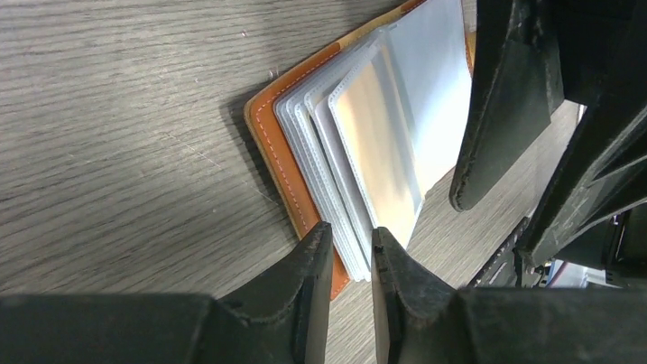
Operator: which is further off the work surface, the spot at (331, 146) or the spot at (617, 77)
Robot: It's the spot at (617, 77).
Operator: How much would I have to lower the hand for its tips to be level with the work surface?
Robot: I'd estimate 2.7 centimetres.
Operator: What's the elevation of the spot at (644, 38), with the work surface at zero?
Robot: Its height is 10.6 centimetres.
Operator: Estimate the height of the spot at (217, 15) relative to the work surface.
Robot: It's 0.0 centimetres up.
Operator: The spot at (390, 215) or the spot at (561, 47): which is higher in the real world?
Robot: The spot at (561, 47) is higher.
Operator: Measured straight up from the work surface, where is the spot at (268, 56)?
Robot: It's 0.0 centimetres up.
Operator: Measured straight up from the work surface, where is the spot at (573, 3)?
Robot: It's 7.9 centimetres up.
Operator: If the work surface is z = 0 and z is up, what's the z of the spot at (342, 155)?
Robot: Its height is 1.8 centimetres.
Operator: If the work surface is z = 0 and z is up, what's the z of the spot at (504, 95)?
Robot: It's 6.1 centimetres up.
